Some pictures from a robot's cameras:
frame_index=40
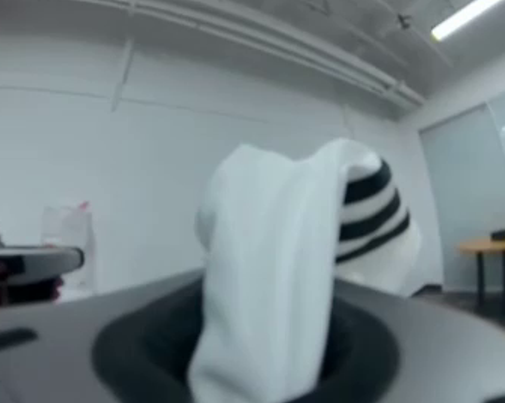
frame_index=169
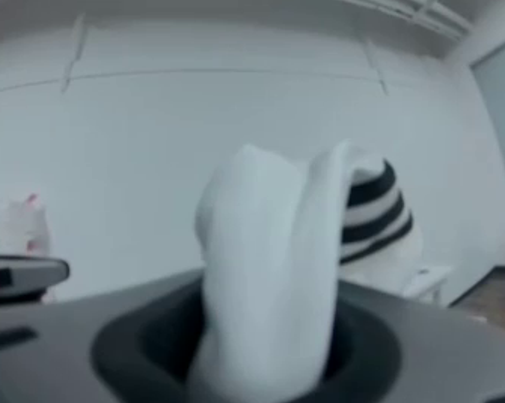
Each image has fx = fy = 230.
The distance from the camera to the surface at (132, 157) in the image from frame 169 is 1.20 meters.
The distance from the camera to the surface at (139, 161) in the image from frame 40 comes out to 1.47 meters.
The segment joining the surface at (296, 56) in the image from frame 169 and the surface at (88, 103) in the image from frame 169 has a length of 1.56 meters.
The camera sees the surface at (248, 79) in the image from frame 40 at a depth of 2.02 meters.
